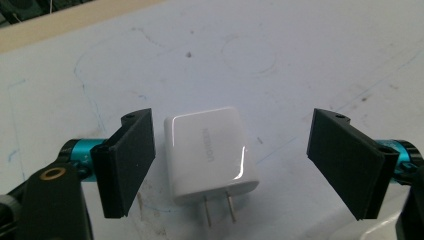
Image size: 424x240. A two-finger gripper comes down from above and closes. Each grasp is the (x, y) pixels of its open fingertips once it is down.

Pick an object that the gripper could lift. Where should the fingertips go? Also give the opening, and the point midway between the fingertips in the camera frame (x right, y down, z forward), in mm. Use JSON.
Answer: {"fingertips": [[152, 173], [261, 154]], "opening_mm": 69, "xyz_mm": [-2, 28, 136]}

